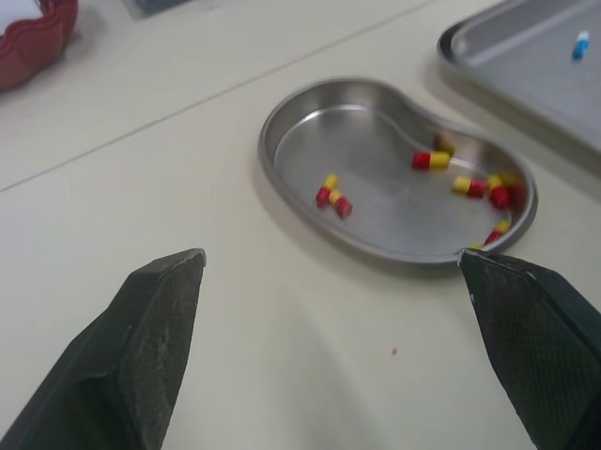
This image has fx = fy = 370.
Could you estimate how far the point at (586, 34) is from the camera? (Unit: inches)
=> The camera is 11.4 in from the point at (586, 34).
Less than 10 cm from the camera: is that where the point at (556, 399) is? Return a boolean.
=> True
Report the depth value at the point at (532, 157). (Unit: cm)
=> I'd estimate 22.7 cm.
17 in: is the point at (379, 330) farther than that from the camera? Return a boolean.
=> False
